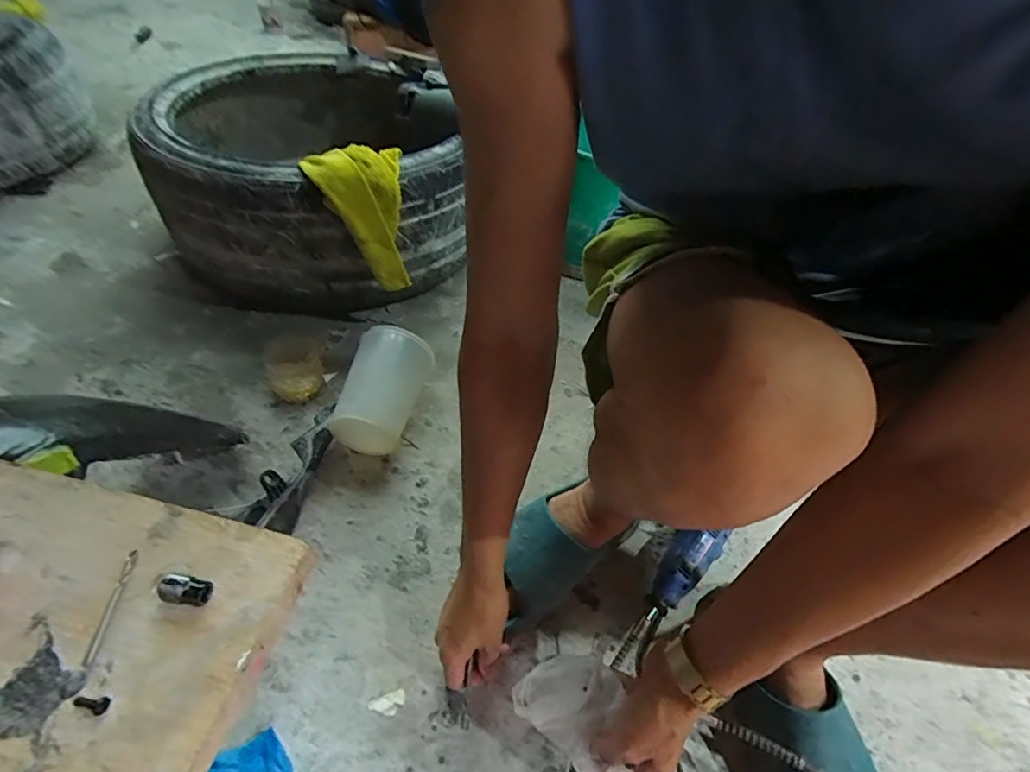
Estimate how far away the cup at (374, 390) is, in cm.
72.1
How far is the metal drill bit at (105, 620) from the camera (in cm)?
19.1
